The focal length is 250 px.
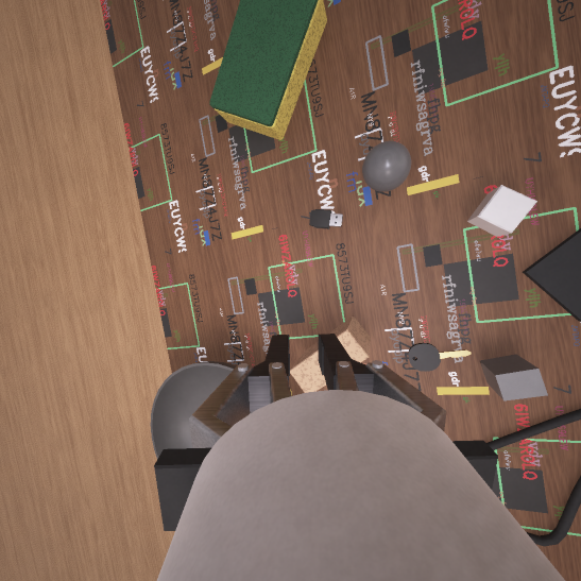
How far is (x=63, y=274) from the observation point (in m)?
1.520

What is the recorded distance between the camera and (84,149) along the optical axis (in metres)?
1.360

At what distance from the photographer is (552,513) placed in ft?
0.711

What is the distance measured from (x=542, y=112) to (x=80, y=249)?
1892mm

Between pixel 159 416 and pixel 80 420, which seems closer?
pixel 159 416

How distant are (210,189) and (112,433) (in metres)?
1.847

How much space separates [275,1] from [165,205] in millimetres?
232

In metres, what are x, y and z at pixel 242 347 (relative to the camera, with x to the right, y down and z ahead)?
(-0.057, 0.070, 0.304)

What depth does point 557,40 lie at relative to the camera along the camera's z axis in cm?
18.6

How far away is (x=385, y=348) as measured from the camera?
0.249 meters

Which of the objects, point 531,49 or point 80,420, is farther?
point 80,420

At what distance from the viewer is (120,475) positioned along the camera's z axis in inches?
60.03

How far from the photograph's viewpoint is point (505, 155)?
0.667ft

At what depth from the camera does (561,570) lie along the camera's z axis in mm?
219

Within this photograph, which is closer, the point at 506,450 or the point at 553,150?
the point at 553,150

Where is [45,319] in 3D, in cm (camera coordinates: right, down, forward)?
(-158.3, 18.7, 162.2)

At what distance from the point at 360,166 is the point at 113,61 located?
36.2 centimetres
